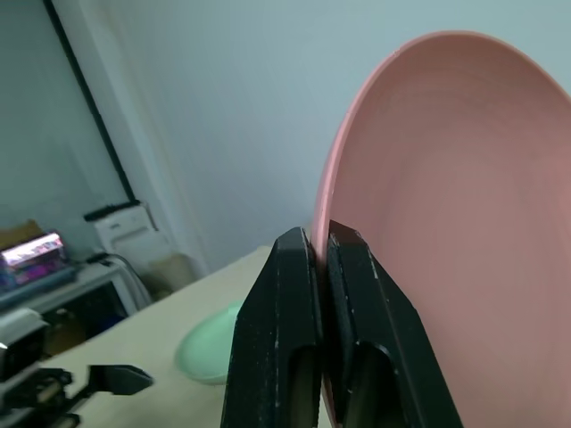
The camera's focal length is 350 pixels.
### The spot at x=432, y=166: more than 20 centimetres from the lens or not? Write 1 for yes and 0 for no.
0

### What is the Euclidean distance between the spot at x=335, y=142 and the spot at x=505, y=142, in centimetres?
~11.4 centimetres

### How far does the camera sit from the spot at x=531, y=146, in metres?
Estimated at 0.164 metres.

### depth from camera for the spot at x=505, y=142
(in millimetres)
It's roughly 160 millimetres from the lens.

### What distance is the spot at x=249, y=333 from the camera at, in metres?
It's roughly 0.062 metres from the lens.

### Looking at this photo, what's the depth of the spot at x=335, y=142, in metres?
Maybe 0.090 metres.

